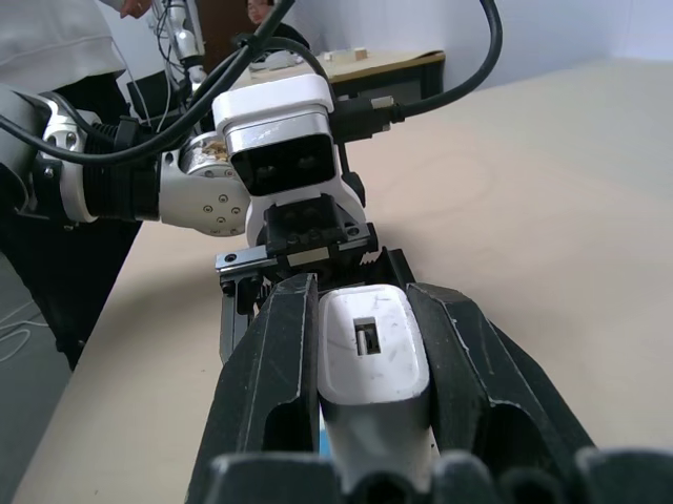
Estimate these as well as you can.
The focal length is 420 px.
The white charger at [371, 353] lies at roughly 8.4 cm from the camera.
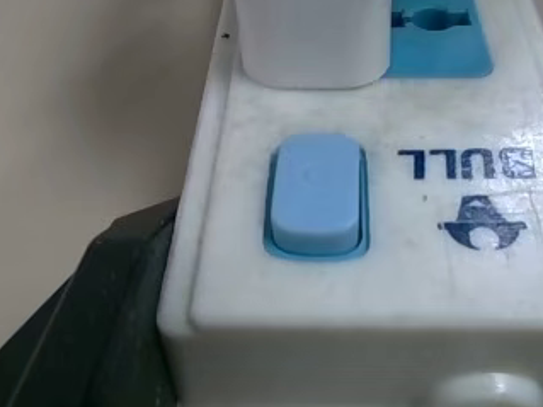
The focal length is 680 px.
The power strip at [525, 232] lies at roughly 8.1 cm from the camera.
